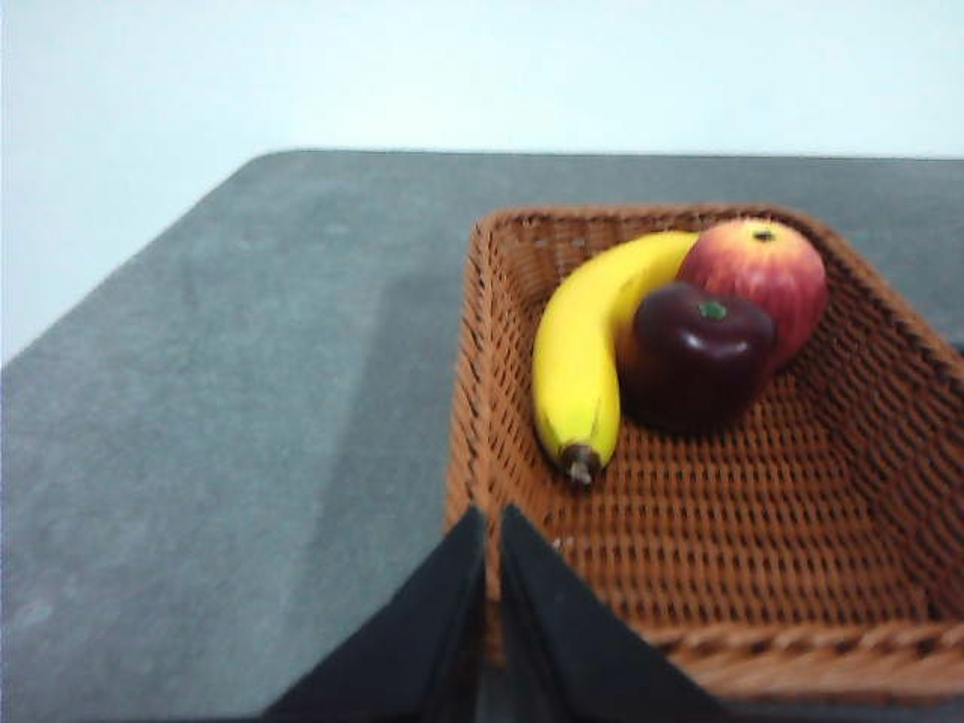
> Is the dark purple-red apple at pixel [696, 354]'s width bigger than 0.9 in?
yes
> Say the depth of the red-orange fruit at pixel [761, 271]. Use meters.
0.303 m
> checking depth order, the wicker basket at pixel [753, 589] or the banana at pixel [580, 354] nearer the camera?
the wicker basket
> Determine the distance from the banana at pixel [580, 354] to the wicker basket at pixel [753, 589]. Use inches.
4.3 in
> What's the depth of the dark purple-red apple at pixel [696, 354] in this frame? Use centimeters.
26.6 cm
